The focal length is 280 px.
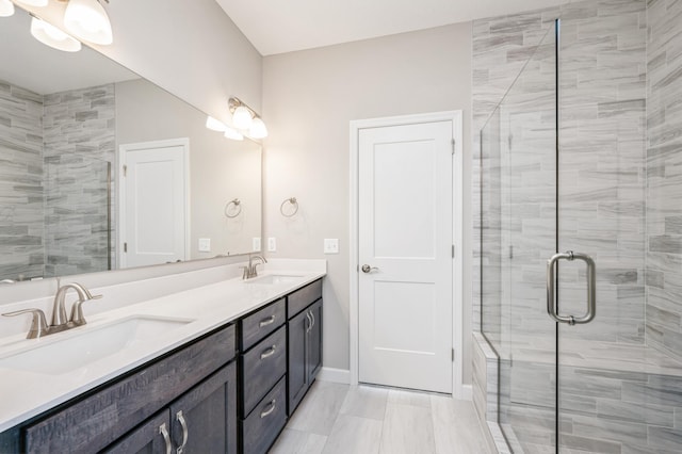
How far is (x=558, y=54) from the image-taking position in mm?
1173

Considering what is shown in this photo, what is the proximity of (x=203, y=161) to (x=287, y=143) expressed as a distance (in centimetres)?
81

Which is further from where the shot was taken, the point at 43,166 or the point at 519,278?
the point at 519,278

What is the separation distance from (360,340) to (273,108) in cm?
212

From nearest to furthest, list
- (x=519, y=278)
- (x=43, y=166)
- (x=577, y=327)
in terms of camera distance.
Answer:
(x=43, y=166)
(x=577, y=327)
(x=519, y=278)

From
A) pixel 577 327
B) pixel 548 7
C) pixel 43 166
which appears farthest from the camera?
pixel 548 7

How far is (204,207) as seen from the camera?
187 cm

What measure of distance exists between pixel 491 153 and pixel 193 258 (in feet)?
6.87

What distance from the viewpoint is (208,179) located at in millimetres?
1911

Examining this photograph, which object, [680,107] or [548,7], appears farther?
[548,7]

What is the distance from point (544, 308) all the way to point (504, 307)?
51cm

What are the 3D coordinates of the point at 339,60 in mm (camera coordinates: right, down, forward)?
(-13, -1388, 2371)

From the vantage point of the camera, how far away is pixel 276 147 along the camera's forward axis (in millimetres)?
2508

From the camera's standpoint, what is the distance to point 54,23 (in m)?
1.12

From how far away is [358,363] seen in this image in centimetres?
230

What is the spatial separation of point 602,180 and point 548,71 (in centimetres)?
91

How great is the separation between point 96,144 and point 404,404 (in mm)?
2367

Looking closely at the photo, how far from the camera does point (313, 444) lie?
1628 millimetres

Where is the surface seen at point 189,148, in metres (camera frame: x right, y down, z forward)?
(-0.93, -0.48, 1.75)

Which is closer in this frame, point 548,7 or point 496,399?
point 496,399

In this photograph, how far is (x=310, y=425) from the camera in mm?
1787

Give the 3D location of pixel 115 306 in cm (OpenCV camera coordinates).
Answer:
(-102, 36, 129)

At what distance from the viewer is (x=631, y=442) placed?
1.44 meters
